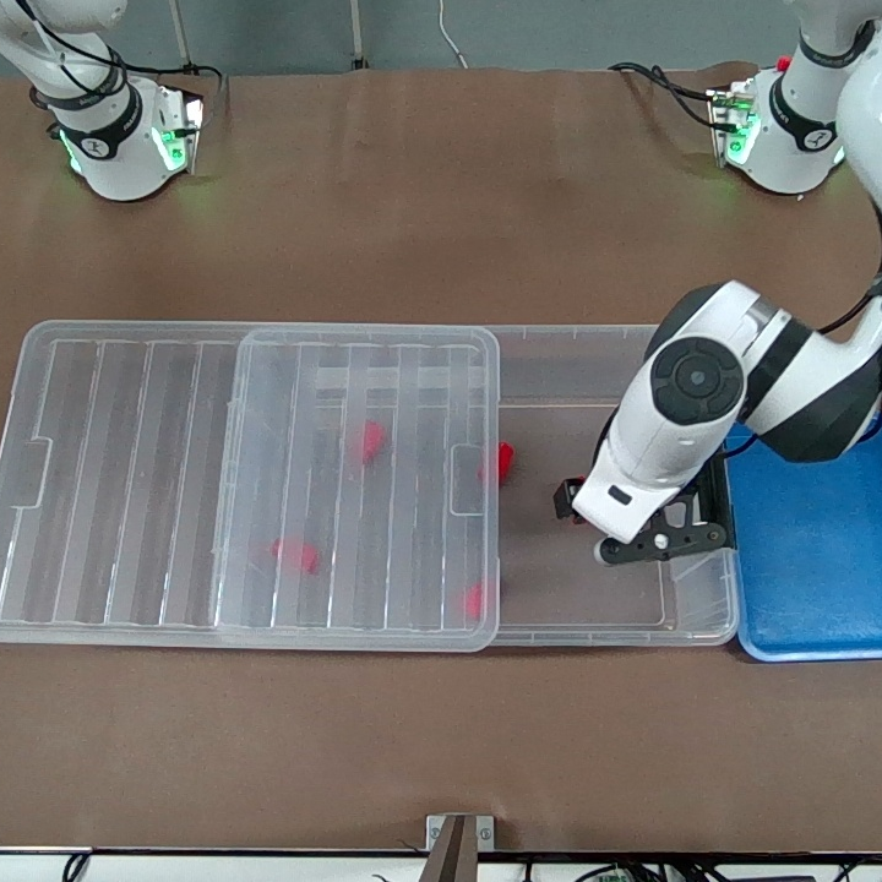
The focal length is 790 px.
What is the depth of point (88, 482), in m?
0.93
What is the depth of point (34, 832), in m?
0.98
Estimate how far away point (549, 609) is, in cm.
106.1
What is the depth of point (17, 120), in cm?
136.1
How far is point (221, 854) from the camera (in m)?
0.97
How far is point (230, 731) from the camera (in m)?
1.01
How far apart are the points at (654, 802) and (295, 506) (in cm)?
57.4
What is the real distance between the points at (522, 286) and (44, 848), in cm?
99.8
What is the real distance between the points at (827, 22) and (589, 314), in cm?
47.7
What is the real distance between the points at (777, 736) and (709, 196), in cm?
82.6
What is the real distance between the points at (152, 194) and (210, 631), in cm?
78.3
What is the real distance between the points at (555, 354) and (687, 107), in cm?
52.1
